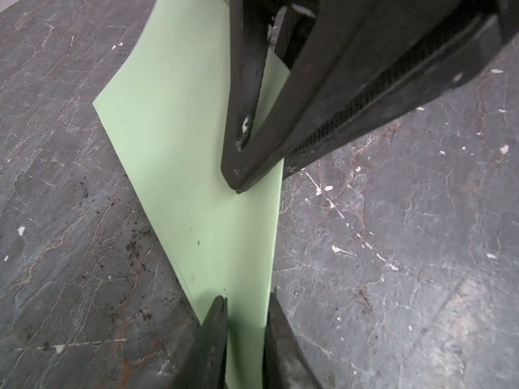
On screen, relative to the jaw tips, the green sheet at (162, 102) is higher.
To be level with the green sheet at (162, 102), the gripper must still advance 120 mm.
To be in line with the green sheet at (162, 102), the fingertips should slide 59 mm left.
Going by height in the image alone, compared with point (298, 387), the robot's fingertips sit higher.
